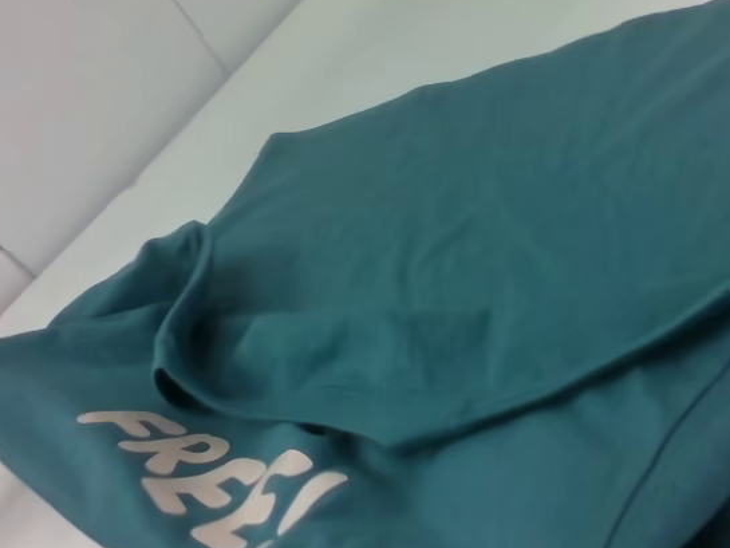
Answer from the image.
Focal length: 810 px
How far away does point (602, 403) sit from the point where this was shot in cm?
Around 29.7 centimetres.
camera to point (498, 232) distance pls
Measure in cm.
Its depth is about 42.5 centimetres.
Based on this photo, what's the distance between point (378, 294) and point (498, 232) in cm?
They're about 7.3 centimetres apart.
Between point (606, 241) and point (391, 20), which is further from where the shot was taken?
That's point (391, 20).
